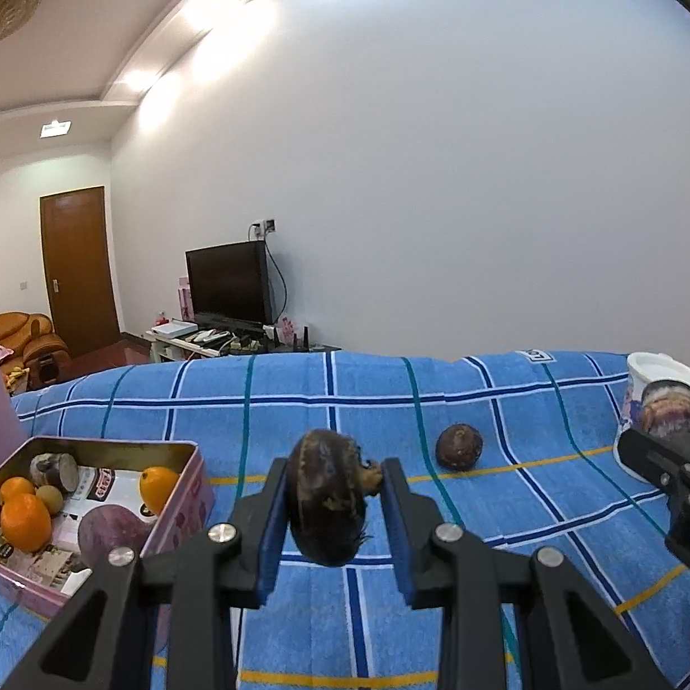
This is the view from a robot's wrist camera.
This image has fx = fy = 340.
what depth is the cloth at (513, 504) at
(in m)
About 0.219 m.
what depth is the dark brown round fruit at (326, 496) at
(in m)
About 0.094 m.
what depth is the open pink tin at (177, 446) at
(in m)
About 0.236 m.
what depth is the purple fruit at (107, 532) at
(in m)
About 0.146 m.
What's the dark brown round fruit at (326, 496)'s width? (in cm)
Probably around 2.4 cm.
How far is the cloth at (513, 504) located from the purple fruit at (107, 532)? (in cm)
They're about 26.9 cm apart.
